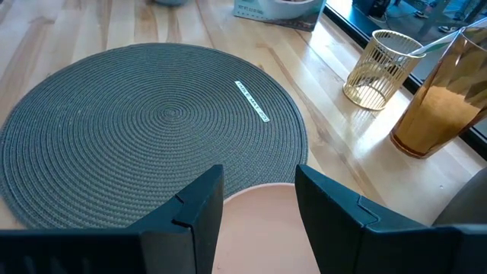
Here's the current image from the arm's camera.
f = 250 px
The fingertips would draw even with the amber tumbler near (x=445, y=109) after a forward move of 19 cm.
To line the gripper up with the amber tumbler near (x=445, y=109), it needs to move 23 cm to the right.
